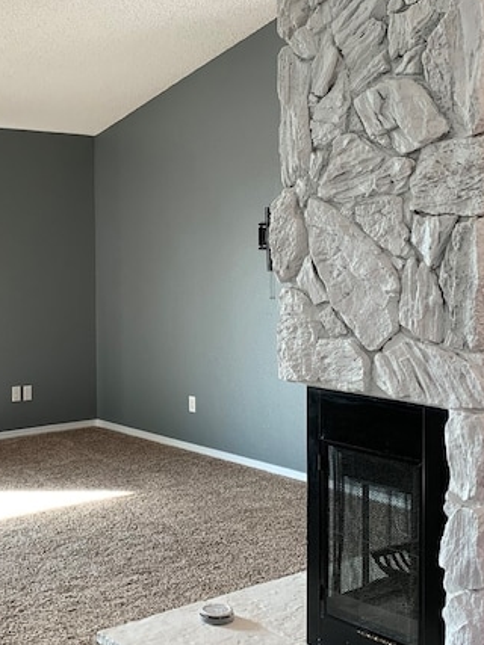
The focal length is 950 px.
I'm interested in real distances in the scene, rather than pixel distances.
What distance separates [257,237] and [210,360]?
0.94m

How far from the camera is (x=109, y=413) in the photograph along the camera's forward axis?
285 inches

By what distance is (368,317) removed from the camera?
2.63 m

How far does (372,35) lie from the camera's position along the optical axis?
8.40 feet

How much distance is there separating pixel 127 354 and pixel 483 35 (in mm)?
4987

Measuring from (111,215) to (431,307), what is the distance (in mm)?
4888

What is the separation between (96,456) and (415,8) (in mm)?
4346

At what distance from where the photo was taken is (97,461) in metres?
6.07

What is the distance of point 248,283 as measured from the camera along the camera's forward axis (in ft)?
19.5

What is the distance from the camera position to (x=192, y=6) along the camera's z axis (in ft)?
17.2

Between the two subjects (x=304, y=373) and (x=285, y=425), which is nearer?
(x=304, y=373)

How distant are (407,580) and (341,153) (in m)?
1.18

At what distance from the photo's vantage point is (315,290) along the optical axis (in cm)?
278

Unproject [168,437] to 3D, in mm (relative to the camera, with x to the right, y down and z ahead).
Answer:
(-517, 802, 6676)

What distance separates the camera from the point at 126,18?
206 inches

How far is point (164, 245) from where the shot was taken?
21.6ft

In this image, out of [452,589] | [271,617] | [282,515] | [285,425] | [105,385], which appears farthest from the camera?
[105,385]

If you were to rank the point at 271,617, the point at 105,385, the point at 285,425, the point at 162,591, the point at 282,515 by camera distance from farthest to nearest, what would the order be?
the point at 105,385 → the point at 285,425 → the point at 282,515 → the point at 162,591 → the point at 271,617

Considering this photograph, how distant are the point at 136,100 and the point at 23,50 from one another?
1.30 metres

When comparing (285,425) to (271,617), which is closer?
(271,617)

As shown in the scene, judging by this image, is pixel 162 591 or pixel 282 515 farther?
pixel 282 515

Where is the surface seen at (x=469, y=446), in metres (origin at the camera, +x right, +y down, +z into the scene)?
(0.55, 0.30, 2.39)

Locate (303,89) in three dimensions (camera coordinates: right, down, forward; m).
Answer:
(0.18, -0.68, 2.77)
